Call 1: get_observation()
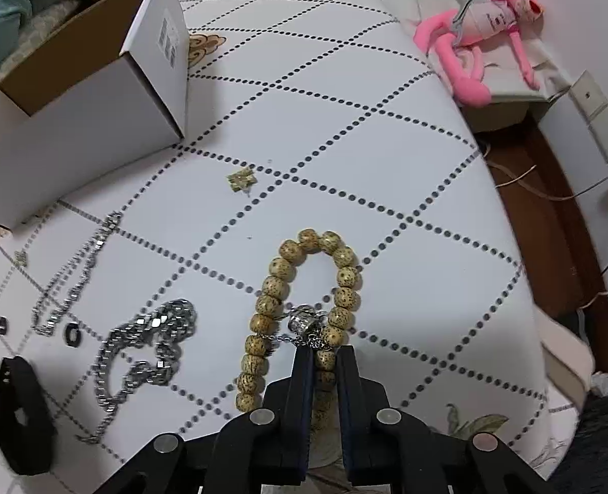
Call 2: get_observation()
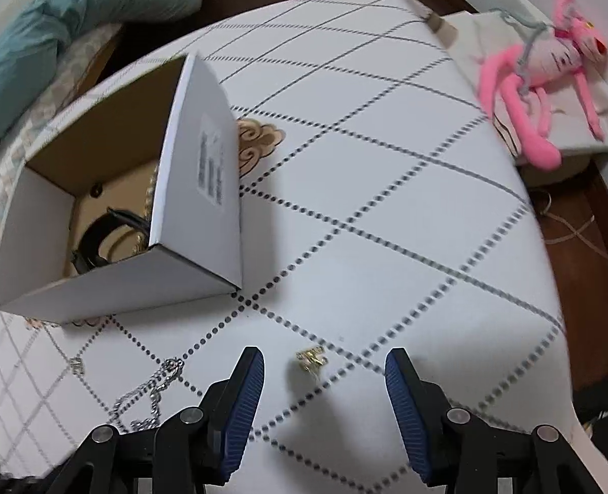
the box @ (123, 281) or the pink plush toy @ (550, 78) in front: the box
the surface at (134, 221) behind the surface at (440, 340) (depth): 3.7 cm
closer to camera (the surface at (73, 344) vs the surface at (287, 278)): the surface at (287, 278)
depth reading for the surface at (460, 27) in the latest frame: 50.1 cm
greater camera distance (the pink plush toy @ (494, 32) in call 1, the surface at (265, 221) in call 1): the pink plush toy @ (494, 32) in call 1
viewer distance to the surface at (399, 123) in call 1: 15.5 cm
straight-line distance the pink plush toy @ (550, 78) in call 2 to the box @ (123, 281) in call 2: 71.0 cm
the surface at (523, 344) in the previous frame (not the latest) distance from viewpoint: 11.5 cm
